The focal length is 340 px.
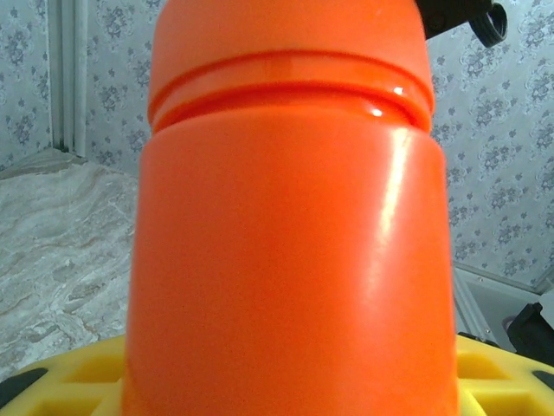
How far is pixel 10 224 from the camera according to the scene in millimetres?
429

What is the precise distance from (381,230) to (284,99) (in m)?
0.024

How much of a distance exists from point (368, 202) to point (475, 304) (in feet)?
2.210

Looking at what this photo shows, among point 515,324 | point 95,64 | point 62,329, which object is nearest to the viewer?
point 62,329

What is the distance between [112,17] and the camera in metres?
0.554

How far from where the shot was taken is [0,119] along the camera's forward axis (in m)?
0.506

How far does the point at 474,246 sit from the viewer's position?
692mm

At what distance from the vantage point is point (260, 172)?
0.156ft

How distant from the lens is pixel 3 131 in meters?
0.518

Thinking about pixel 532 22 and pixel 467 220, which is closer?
pixel 532 22

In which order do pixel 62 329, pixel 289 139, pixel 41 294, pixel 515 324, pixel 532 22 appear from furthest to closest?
pixel 532 22, pixel 515 324, pixel 41 294, pixel 62 329, pixel 289 139

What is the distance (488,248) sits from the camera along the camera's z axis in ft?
2.264

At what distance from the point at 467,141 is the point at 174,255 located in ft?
2.140

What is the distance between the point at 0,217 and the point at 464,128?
710 mm

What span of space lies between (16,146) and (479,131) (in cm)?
77.8

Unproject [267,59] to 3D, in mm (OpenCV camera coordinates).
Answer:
(-2, -22, 50)

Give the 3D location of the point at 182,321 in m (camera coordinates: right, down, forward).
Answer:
(-0.014, 0.016, 0.049)

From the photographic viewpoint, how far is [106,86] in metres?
0.610

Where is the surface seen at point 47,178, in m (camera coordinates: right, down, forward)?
(-0.366, -0.046, 0.526)

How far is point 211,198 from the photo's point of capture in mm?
49

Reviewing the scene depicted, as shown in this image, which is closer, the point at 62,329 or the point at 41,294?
the point at 62,329

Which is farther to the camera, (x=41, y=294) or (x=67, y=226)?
(x=67, y=226)

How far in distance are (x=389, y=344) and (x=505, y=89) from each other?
643mm
